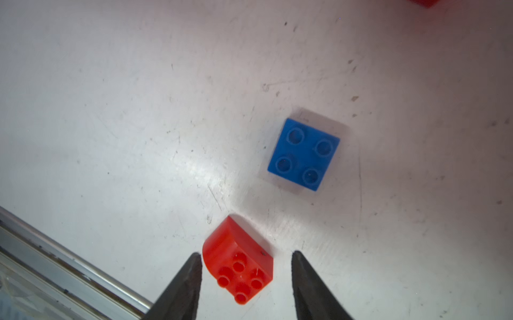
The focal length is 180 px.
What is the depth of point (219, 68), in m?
0.12
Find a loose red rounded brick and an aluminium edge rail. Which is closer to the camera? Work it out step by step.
Loose red rounded brick: pixel (238, 274), depth ~ 12.6 cm
Aluminium edge rail: pixel (69, 263), depth ~ 17.7 cm
Compare the depths: 12.6 < 17.7
Closer to the camera: loose red rounded brick
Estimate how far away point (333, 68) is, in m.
0.11
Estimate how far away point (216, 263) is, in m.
0.13
